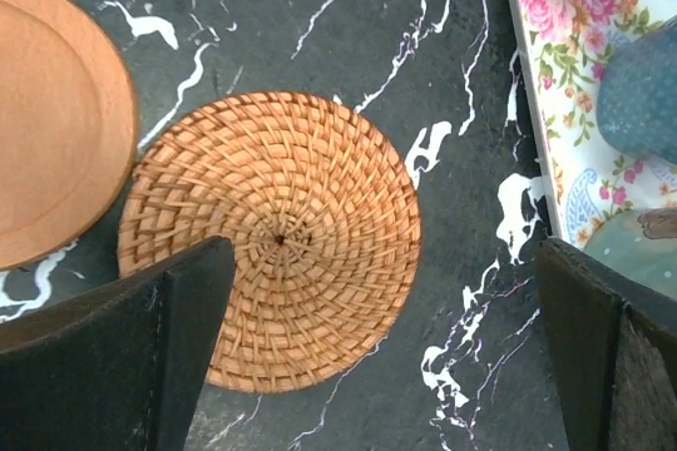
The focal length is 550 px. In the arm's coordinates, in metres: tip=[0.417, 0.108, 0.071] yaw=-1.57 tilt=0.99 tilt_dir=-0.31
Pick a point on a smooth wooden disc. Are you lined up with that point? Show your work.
Smooth wooden disc: at (6, 109)
Spot straight below the gripper: (322, 239)
Offset right in the image ≈ -0.095 m
Offset up in the image ≈ 0.041 m
Image right, in the arm's axes = (cos(yaw), sin(yaw)) = (cos(-1.57), sin(-1.57)) = (0.001, -1.000)
Image up, in the arm's axes = (-sin(yaw), cos(yaw)) = (1.000, 0.001)
Move = offset right · image right + offset up · image up = -0.095 · (0.001, -1.000) + 0.041 · (1.000, 0.001) = (0.041, 0.095) m
Goal = tip + move = (0.417, 0.108) + (0.041, 0.095) = (0.458, 0.203) m
Distance to move = √(0.041² + 0.095²) = 0.103 m
Lined up (within 0.02 m)? 0.103 ≥ 0.02, so no
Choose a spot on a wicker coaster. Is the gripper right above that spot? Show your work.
Wicker coaster: at (276, 173)
Spot straight below the gripper: (322, 239)
Offset right in the image ≈ -0.017 m
Offset up in the image ≈ 0.024 m
Image right, in the arm's axes = (cos(yaw), sin(yaw)) = (cos(-1.57), sin(-1.57)) = (0.001, -1.000)
Image up, in the arm's axes = (-sin(yaw), cos(yaw)) = (1.000, 0.001)
Move = offset right · image right + offset up · image up = -0.017 · (0.001, -1.000) + 0.024 · (1.000, 0.001) = (0.024, 0.017) m
Goal = tip + move = (0.417, 0.108) + (0.024, 0.017) = (0.441, 0.125) m
Distance to move = √(0.024² + 0.017²) = 0.029 m
Lined up (within 0.02 m)? 0.029 ≥ 0.02, so no
